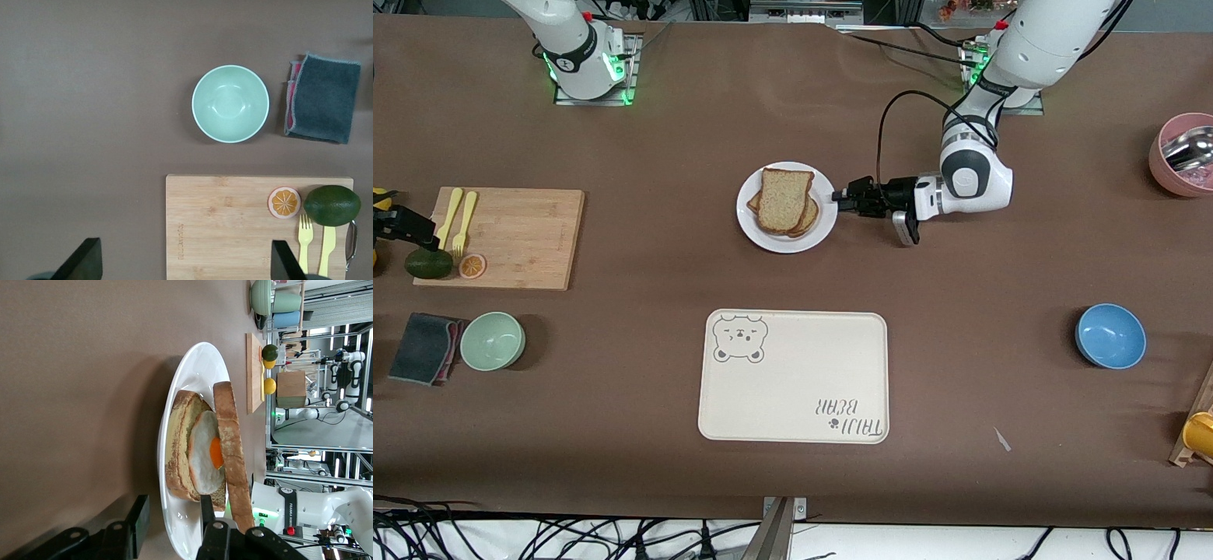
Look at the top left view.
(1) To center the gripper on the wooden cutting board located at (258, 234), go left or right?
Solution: Right.
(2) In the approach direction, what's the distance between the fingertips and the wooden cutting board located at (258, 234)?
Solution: 33.6 centimetres.
